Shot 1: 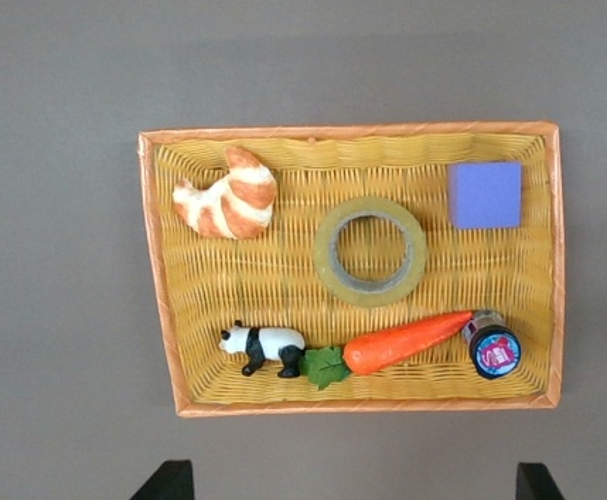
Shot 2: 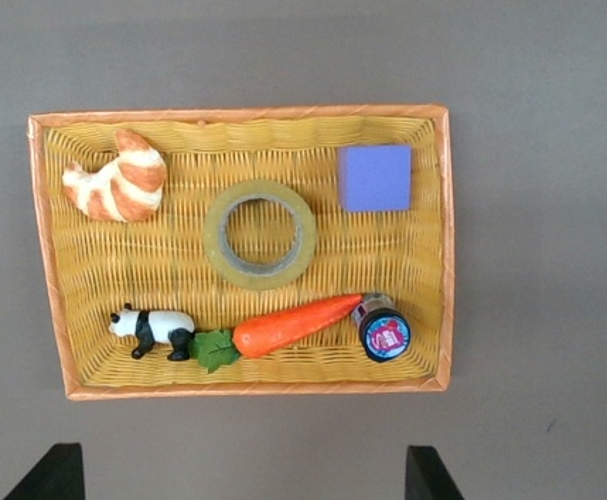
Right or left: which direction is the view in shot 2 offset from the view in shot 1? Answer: right
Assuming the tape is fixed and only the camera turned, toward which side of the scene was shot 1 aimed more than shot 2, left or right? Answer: left
